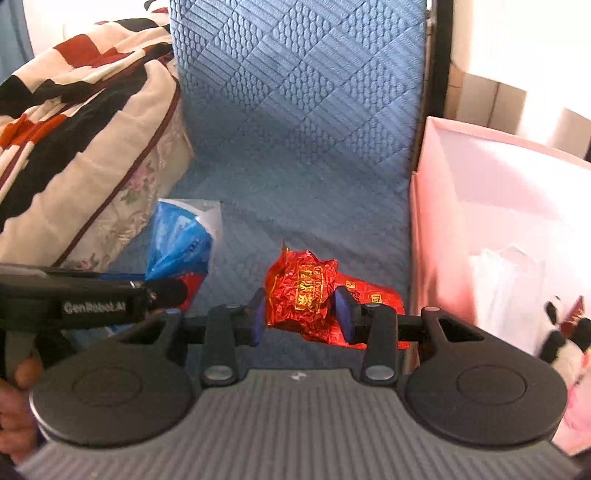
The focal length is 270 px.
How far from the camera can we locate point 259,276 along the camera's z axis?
29.5cm

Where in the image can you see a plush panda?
(565, 340)

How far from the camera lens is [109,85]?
32.7 cm

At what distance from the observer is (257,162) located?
0.43m

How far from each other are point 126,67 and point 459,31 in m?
0.49

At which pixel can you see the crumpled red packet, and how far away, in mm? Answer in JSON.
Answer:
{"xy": [307, 292], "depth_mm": 140}

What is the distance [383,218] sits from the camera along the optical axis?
340mm

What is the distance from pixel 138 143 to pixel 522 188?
553 millimetres

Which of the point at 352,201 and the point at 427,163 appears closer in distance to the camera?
the point at 427,163

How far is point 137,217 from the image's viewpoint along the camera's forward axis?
1.169 feet

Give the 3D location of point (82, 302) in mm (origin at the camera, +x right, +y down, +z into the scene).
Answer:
(-93, 32, 88)

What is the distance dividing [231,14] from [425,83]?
27.0 cm

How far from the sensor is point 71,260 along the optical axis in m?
0.25

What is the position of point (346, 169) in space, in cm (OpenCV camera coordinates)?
(6.7, -8.4, 39.4)

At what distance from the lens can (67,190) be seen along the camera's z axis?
238 mm

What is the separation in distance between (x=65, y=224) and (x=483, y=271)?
472 millimetres

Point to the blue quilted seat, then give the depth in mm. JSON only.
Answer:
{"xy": [296, 122], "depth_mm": 378}

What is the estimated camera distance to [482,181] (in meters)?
0.32

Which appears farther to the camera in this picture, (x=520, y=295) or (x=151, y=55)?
(x=151, y=55)

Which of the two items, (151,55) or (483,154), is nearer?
(483,154)

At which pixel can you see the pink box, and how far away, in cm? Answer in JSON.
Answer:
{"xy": [480, 207], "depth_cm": 33.5}
